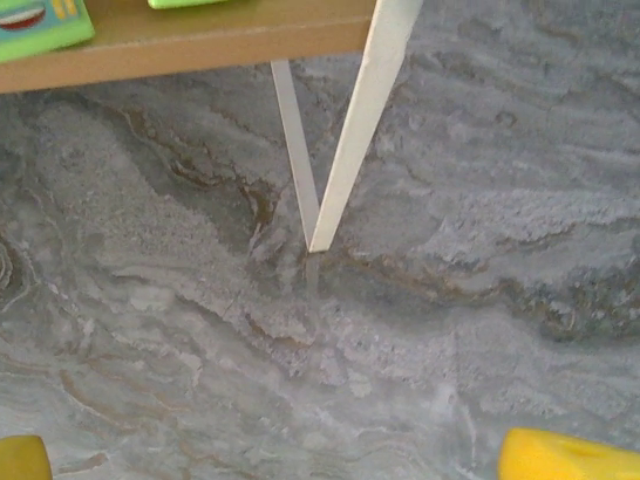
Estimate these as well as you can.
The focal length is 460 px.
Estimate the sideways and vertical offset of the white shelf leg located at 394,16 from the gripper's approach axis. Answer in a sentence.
To line the gripper up with the white shelf leg located at 394,16 in its own frame, it should move 1.2 inches right and 3.3 inches up.
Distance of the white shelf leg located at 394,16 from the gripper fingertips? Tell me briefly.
About 4.2 inches from the white shelf leg located at 394,16.
